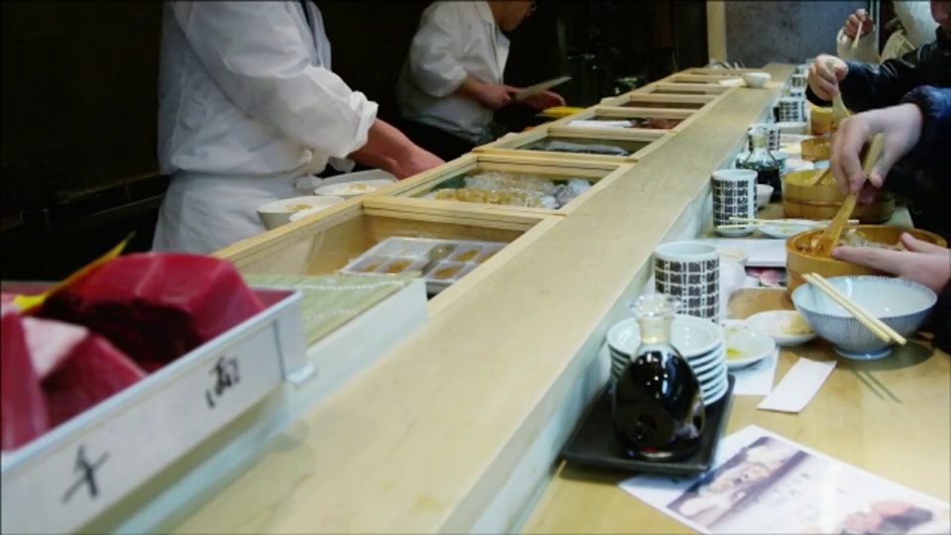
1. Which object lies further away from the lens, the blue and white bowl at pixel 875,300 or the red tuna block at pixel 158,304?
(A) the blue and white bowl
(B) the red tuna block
(A) the blue and white bowl
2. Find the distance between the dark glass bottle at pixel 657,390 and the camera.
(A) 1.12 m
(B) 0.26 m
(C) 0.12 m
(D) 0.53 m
(A) 1.12 m
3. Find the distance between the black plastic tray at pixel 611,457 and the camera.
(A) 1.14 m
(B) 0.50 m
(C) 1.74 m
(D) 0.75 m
(A) 1.14 m
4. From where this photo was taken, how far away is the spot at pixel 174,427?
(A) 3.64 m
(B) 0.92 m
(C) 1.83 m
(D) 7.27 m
(B) 0.92 m
